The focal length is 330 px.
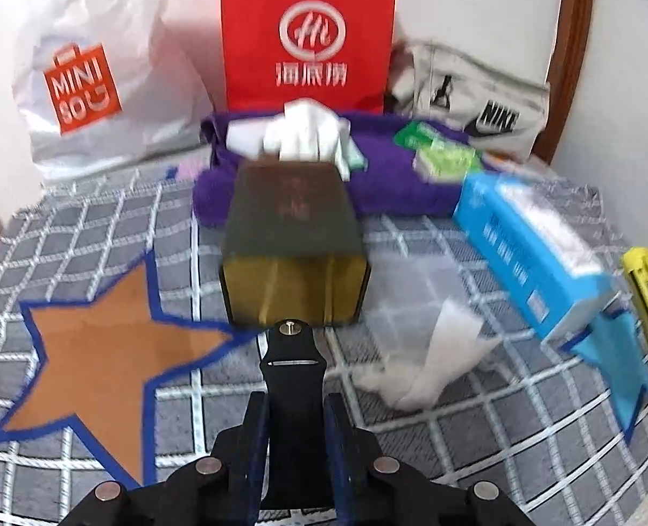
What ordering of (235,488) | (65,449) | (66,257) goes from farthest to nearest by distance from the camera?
(66,257) > (65,449) > (235,488)

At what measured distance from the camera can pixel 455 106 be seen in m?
0.46

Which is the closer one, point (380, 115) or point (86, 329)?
point (86, 329)

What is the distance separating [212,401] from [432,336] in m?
0.14

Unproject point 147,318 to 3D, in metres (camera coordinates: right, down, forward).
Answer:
(-0.119, 0.034, 0.198)

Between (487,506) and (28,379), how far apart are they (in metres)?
0.26

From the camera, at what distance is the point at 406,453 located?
0.15 meters

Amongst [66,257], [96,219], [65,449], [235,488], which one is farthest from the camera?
[96,219]

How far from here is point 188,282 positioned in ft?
0.74

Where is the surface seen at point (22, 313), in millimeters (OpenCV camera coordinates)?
(-240, 28, 181)

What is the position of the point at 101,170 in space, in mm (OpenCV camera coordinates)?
(-275, -132, 342)

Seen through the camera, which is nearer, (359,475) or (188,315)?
(359,475)

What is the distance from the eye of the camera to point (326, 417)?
0.340ft

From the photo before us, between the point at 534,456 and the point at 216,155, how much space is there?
37.5cm

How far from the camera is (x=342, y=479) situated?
6.9cm

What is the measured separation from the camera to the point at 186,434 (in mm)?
145

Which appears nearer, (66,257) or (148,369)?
(148,369)

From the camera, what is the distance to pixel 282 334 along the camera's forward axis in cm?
15.2

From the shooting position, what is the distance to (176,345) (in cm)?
18.7

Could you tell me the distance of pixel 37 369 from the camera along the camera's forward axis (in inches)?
6.05

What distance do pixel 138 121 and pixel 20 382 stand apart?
11.86 inches

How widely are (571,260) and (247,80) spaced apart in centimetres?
42.0

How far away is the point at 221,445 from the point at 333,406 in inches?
1.59
